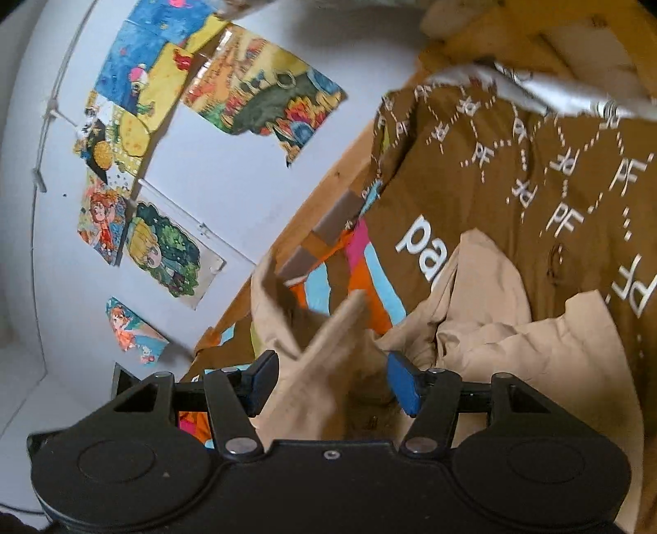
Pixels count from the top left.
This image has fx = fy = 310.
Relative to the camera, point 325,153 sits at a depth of 703 mm.
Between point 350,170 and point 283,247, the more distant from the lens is point 283,247.
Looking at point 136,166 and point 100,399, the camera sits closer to point 136,166.
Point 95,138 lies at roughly 694 mm from the camera.
